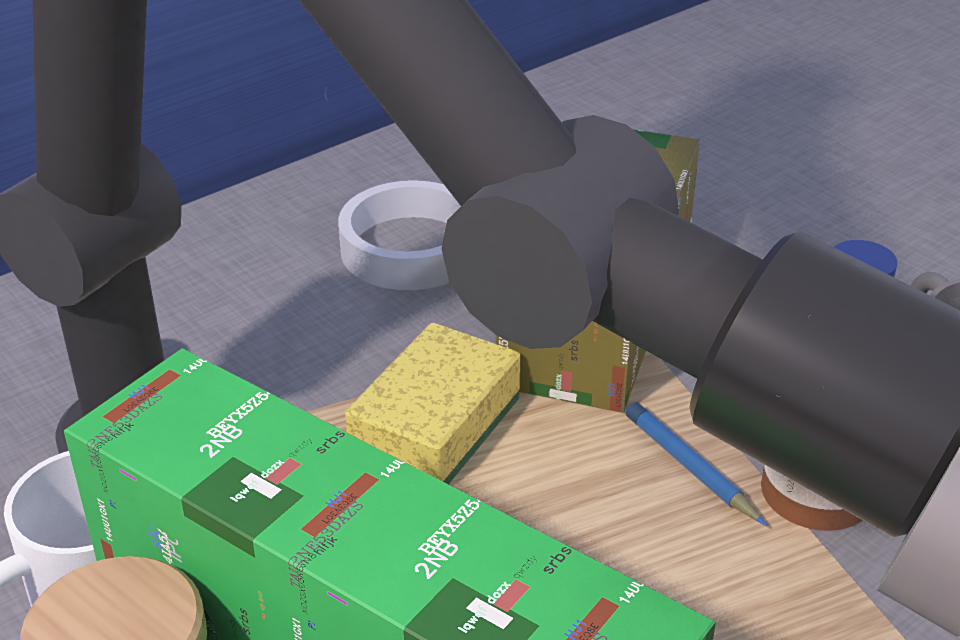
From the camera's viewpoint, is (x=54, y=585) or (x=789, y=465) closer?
(x=789, y=465)

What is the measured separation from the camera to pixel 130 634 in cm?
46.9

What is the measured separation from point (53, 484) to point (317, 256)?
0.300 metres

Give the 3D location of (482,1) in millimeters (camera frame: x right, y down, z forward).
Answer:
(2, -281, 1206)

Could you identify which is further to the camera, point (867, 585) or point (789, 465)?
point (867, 585)

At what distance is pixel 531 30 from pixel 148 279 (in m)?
0.683

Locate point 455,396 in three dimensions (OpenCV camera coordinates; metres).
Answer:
(-0.013, 0.040, 0.724)

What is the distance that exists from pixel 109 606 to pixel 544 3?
89.1 centimetres

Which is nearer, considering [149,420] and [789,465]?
[789,465]

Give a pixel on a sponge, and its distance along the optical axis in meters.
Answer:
(438,400), 0.721 meters

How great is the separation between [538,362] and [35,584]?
29.5cm

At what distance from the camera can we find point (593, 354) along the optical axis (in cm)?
74.6

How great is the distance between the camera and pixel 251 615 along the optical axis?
1.599 feet

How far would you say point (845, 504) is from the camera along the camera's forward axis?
426mm

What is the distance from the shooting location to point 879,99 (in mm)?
1056

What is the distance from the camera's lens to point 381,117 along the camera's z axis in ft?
3.918

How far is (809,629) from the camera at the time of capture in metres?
0.642

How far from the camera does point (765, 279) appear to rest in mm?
420
